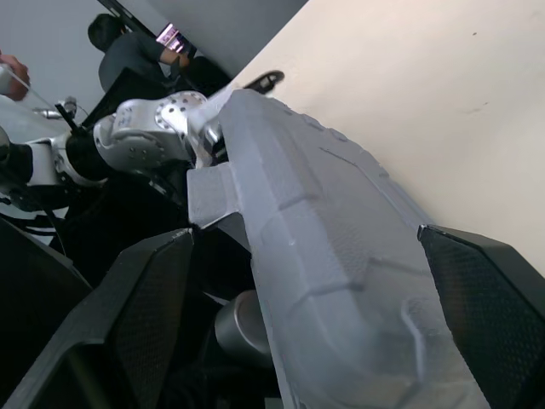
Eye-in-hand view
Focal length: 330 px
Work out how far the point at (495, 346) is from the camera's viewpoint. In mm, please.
about 69 millimetres
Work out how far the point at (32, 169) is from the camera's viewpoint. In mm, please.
about 342 millimetres
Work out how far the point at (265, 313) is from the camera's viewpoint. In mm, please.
about 121 millimetres
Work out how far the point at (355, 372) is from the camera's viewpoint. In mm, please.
about 88 millimetres
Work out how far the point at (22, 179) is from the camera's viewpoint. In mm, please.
about 333 millimetres
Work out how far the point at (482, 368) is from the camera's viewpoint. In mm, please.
about 73 millimetres
